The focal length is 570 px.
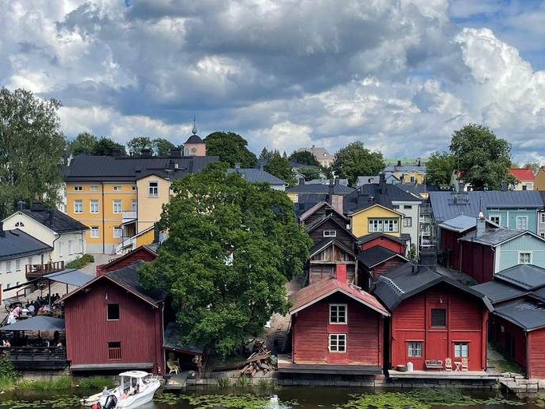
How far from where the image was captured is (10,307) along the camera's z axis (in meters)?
32.3

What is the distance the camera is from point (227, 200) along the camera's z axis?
91.9 ft

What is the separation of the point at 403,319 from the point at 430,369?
2.44 meters

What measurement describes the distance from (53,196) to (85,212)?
5031 millimetres

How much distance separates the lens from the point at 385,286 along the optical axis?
29.7 metres

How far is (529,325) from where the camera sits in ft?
82.0

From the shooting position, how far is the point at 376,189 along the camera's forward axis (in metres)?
56.9

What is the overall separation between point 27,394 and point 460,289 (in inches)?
767

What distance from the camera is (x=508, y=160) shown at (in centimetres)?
7155

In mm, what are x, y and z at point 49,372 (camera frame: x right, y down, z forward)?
(-10110, 7601, 25662)

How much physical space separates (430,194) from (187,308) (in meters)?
37.4

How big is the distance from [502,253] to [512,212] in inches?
830

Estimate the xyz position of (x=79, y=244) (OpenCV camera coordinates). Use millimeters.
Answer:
(-16576, 3460, 48712)

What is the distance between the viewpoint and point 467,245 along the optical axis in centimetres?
4293

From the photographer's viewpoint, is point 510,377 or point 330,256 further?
point 330,256

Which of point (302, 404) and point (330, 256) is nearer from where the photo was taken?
point (302, 404)

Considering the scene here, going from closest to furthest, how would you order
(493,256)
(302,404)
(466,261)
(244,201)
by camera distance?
1. (302,404)
2. (244,201)
3. (493,256)
4. (466,261)

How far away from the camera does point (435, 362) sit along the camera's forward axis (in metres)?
25.4

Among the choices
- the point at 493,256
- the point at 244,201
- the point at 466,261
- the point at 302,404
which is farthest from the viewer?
the point at 466,261

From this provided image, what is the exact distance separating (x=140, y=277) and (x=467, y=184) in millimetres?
54016

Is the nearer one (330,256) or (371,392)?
(371,392)

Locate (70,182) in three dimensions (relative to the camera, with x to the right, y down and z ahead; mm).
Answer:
(-19002, -2064, 53402)

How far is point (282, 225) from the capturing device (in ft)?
92.5
